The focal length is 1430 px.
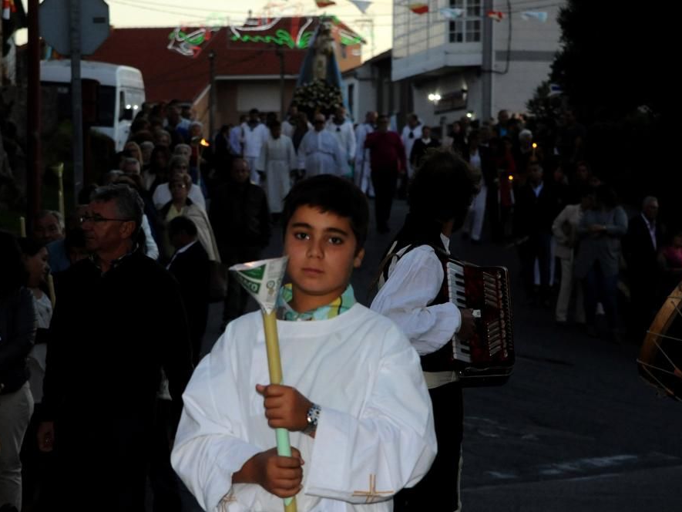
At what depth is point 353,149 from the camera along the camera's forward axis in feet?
84.7

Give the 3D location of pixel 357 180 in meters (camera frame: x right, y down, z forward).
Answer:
(0.33, -1.55, 29.22)

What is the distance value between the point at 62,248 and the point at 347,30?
59878 mm

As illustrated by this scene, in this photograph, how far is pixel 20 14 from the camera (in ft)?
99.2

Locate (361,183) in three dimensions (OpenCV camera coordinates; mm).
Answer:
(408, -1483, 29081)

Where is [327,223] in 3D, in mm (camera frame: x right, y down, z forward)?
(-37, -88, 3832)

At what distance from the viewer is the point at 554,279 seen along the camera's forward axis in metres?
19.9

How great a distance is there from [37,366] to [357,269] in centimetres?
1216

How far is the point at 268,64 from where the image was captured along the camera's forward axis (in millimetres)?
77102

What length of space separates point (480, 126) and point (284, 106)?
4872 centimetres

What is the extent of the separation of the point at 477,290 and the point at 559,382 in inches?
341

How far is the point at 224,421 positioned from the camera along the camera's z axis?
3697mm

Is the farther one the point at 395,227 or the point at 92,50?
the point at 395,227

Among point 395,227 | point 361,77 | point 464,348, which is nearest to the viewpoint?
point 464,348

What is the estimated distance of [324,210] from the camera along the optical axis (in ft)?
12.6

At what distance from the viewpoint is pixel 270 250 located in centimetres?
2151

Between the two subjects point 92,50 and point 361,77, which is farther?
point 361,77

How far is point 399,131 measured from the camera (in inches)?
2419

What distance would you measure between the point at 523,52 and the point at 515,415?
40752 millimetres

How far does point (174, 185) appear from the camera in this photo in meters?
13.2

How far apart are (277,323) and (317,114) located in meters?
21.8

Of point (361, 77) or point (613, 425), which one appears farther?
point (361, 77)

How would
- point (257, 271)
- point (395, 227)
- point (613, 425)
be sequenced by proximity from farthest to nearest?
point (395, 227)
point (613, 425)
point (257, 271)
